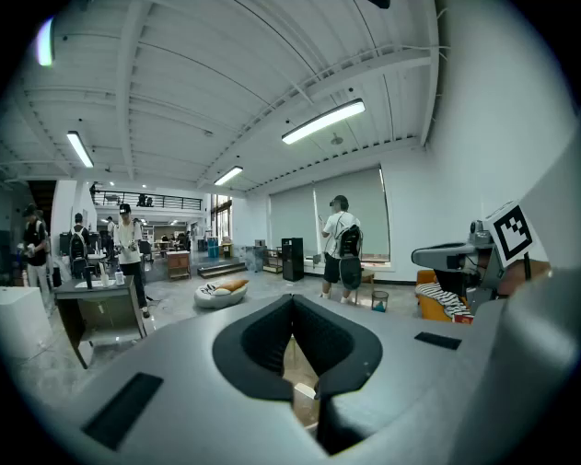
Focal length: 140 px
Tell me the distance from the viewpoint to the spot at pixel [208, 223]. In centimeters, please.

606.5cm

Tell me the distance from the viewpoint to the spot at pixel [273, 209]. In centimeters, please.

457.5cm

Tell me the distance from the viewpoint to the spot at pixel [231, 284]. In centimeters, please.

205.9cm

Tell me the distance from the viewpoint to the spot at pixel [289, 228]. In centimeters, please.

419.2cm

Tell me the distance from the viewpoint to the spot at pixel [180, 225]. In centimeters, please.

601.2cm

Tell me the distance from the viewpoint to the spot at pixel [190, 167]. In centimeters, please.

270.5cm

